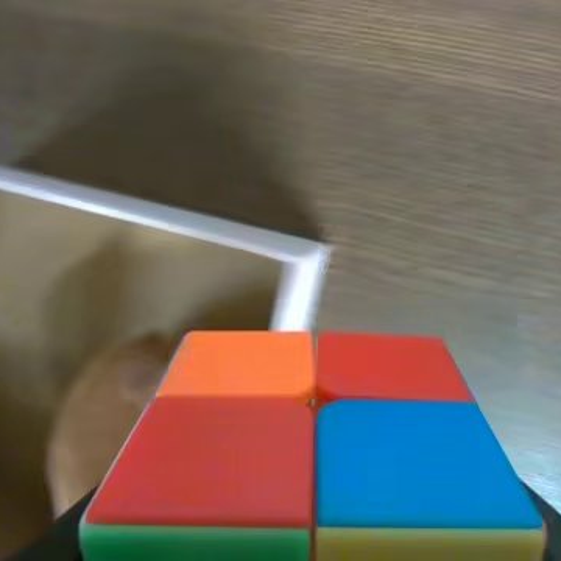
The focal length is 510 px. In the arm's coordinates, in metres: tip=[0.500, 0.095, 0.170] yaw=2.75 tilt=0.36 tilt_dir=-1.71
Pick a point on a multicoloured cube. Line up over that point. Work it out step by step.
Multicoloured cube: at (309, 446)
Where the gripper would land: (345, 316)
Gap right in the picture ≈ 0.002 m
Gap up in the picture ≈ 0.015 m, ignoring height (the point only appears below the landing spot because of the viewpoint)
Picture right, in the arm's axes = (cos(yaw), sin(yaw)) = (cos(2.75), sin(2.75)) = (-0.924, 0.382)
Picture up, in the arm's axes = (-sin(yaw), cos(yaw)) = (-0.382, -0.924)
Move = gap right * picture right + gap up * picture up = 0.002 * (-0.924, 0.382) + 0.015 * (-0.382, -0.924) = (-0.008, -0.013) m
Goal = tip + move = (0.500, 0.095) + (-0.008, -0.013) = (0.492, 0.082) m
Length of the move = sqrt((-0.008)^2 + (-0.013)^2) = 0.015 m
Lined up before the move (within 0.02 m)? 0.015 < 0.02, so yes
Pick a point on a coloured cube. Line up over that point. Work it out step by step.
Coloured cube: at (374, 366)
Where the gripper would land: (345, 316)
Gap right in the picture ≈ 0.011 m
Gap up in the picture ≈ 0.020 m, ignoring height (the point only appears below the landing spot because of the viewpoint)
Picture right, in the arm's axes = (cos(yaw), sin(yaw)) = (cos(2.75), sin(2.75)) = (-0.924, 0.382)
Picture up, in the arm's axes = (-sin(yaw), cos(yaw)) = (-0.382, -0.924)
Move = gap right * picture right + gap up * picture up = 0.011 * (-0.924, 0.382) + 0.020 * (-0.382, -0.924) = (-0.018, -0.014) m
Goal = tip + move = (0.500, 0.095) + (-0.018, -0.014) = (0.482, 0.081) m
Length of the move = sqrt((-0.018)^2 + (-0.014)^2) = 0.023 m
Lined up before the move (within 0.02 m)? 0.023 >= 0.02, so no
